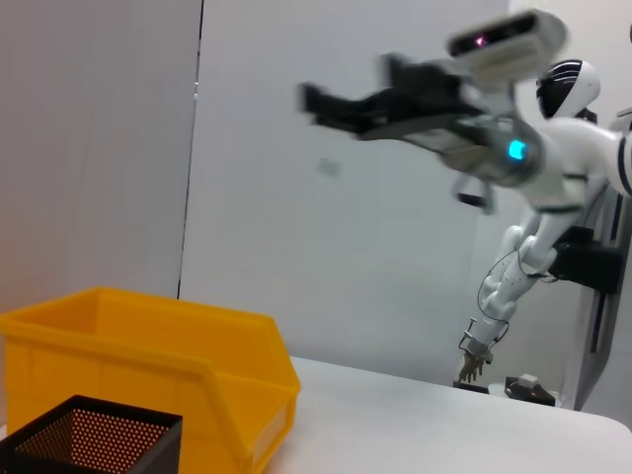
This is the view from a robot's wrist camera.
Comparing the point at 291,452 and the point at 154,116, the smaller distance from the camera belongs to the point at 291,452.
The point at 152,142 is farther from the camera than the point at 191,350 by 6.8 inches.
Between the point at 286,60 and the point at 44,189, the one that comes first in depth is the point at 44,189.
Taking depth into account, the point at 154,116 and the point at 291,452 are 16.9 inches apart.
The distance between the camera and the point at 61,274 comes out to 23.8 inches.
